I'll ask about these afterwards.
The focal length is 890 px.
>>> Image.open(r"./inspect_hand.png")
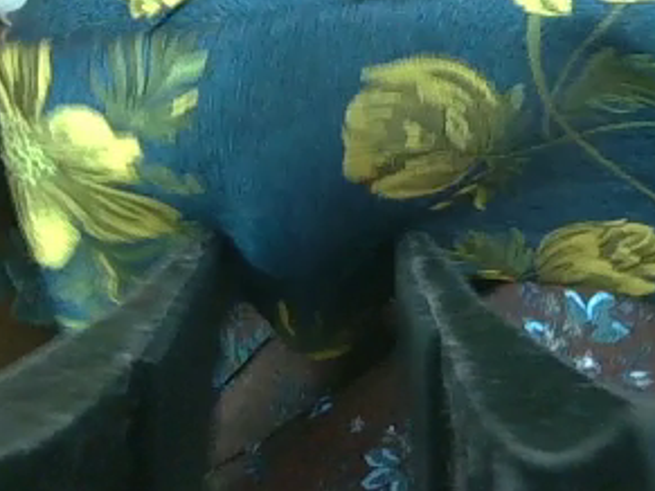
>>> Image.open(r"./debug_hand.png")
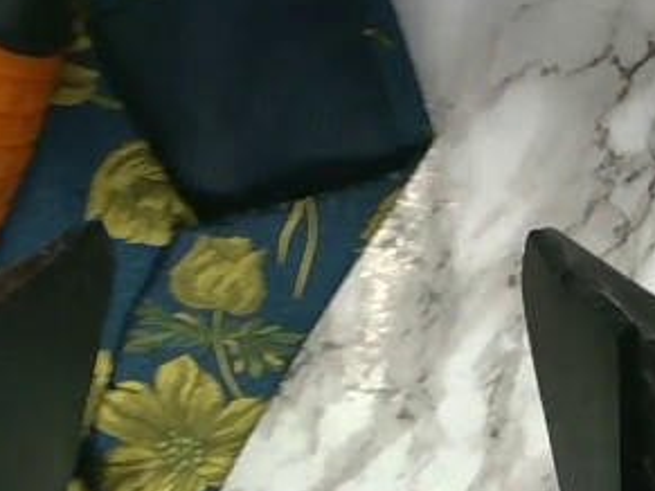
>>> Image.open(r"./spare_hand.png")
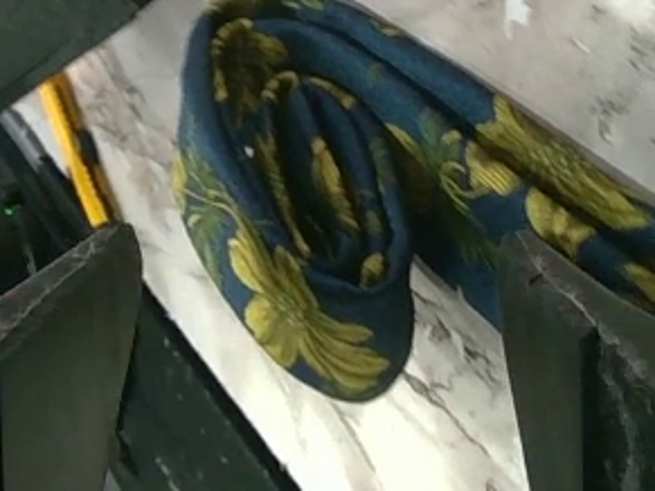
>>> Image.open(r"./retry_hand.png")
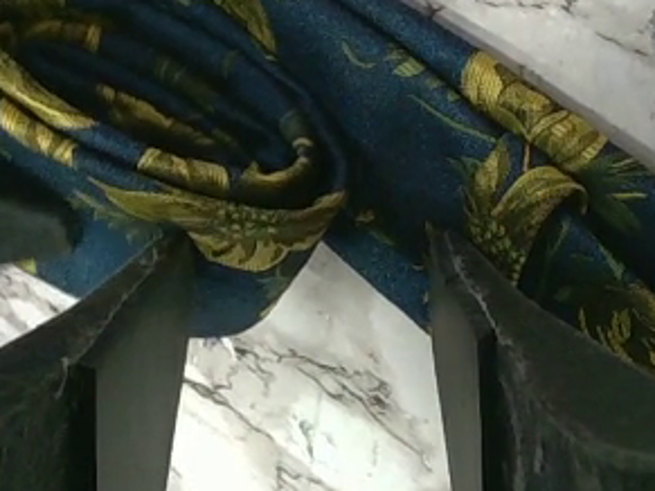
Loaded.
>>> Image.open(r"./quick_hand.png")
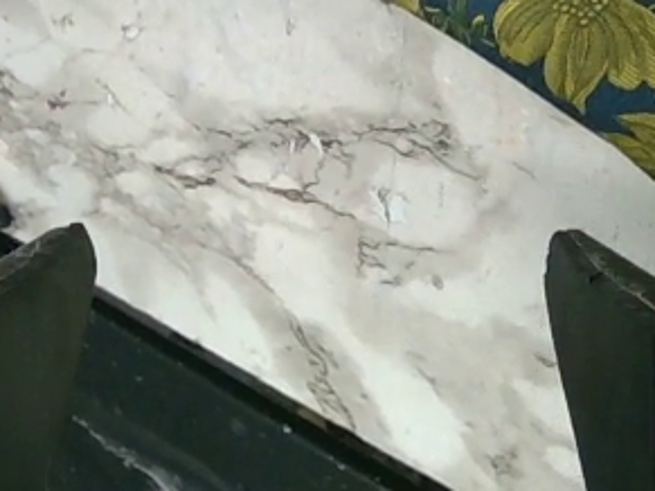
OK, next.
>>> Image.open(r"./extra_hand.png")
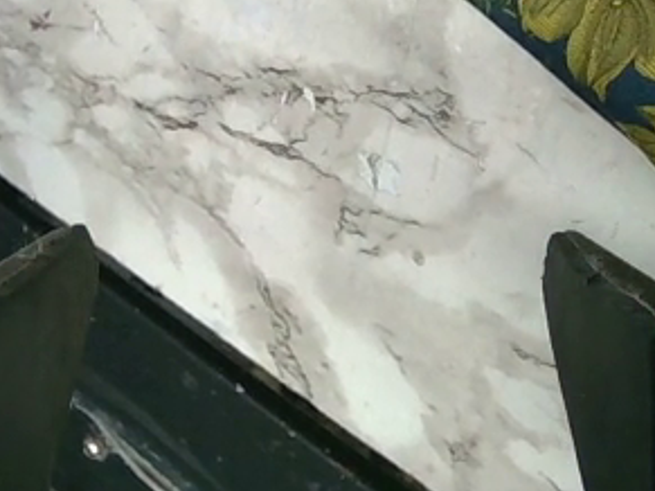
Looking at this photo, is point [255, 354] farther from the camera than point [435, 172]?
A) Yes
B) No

A

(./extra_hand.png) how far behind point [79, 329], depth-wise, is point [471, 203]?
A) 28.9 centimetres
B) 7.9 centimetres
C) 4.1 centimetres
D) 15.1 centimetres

B

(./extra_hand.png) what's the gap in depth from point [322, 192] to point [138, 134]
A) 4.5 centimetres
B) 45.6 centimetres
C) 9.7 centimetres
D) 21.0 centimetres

A

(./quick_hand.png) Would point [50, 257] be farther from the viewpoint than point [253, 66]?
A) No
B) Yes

A

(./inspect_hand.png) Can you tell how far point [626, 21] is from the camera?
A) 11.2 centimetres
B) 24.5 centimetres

A

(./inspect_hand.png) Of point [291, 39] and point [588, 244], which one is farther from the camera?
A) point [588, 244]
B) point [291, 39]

A

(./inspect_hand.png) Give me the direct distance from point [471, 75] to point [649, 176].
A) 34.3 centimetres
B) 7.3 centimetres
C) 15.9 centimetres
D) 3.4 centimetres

D

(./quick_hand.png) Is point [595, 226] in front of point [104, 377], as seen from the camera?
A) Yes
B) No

A

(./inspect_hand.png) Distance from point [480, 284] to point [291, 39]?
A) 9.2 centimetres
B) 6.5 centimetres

B

